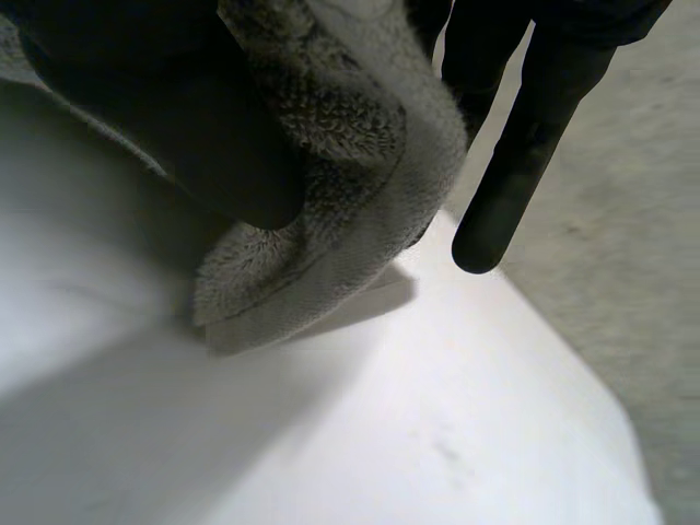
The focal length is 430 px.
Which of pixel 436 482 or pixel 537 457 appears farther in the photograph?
pixel 537 457

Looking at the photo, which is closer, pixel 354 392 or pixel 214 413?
pixel 214 413

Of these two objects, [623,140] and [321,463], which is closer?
[321,463]

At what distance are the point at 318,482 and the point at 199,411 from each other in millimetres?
63

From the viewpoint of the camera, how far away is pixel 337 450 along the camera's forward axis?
0.213 m

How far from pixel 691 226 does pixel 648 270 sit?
0.068 meters

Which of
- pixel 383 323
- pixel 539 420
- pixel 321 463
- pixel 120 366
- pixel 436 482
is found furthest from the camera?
pixel 539 420

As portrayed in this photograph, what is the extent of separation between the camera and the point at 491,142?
57.3 centimetres

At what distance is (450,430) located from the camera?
0.925 ft

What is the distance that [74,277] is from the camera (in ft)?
0.597

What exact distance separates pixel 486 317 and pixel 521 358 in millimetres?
54

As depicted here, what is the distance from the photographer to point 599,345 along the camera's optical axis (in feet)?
1.897

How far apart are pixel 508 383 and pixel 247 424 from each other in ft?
0.898

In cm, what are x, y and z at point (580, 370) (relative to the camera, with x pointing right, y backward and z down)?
(30.5, -55.8, 14.5)

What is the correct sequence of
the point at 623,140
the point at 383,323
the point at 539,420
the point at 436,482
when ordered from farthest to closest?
the point at 623,140
the point at 539,420
the point at 383,323
the point at 436,482

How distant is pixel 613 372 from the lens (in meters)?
0.579

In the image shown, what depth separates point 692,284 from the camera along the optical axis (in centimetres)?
51.5

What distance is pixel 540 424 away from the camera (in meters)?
0.374

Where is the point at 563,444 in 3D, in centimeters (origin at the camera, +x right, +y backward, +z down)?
(19.3, -38.0, 16.5)

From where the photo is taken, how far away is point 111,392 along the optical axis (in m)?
0.161

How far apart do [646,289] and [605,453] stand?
223mm

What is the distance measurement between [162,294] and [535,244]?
511mm

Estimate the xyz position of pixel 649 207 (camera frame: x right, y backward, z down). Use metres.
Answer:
(0.365, -0.515, -0.062)
